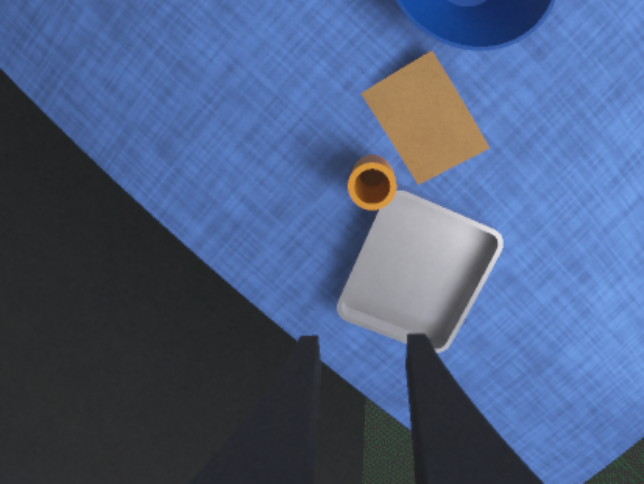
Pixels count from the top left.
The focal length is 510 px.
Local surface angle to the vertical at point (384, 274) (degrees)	90 deg
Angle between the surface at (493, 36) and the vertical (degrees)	39 deg
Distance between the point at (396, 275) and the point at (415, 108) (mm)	133 mm
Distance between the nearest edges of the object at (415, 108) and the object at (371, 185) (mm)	11 mm
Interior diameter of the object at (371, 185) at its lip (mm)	24 mm
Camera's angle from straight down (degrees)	20 deg
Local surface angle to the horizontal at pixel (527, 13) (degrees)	51 deg
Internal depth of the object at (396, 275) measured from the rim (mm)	17 mm
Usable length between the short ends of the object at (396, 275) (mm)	107 mm
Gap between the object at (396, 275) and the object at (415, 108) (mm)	4 mm
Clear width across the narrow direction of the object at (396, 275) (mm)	91 mm
